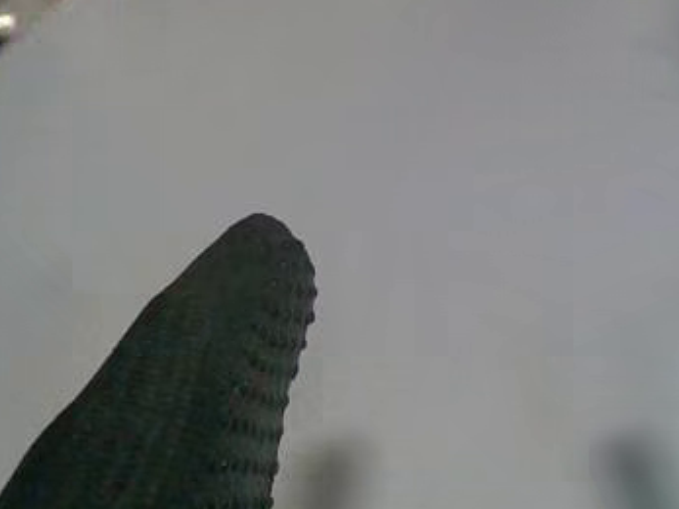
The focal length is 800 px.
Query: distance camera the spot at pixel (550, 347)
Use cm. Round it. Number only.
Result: 20
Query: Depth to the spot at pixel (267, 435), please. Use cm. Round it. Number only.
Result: 9
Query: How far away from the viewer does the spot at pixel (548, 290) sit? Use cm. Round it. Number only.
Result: 22
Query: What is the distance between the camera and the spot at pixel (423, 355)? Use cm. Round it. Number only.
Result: 20
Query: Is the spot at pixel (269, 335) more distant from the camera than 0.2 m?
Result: Nope
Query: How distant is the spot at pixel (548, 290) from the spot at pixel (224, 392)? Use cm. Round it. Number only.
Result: 16
